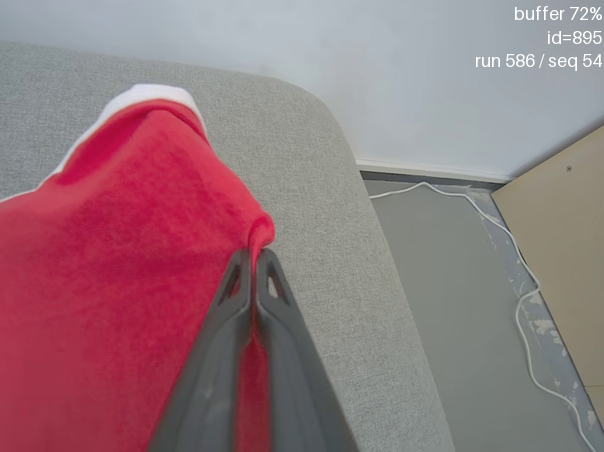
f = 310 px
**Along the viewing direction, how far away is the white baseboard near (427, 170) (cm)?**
approximately 86.4 centimetres

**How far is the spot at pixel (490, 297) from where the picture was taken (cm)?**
approximately 83.2 centimetres

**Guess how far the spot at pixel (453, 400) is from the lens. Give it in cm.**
approximately 65.3 centimetres

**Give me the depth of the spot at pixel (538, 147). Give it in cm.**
approximately 88.5 centimetres

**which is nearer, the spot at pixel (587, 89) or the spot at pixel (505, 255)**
the spot at pixel (587, 89)

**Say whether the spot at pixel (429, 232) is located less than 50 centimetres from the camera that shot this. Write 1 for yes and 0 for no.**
0

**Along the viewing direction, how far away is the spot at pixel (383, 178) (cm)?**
approximately 86.2 centimetres

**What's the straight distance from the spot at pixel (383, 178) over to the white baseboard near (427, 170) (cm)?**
approximately 12.0 centimetres

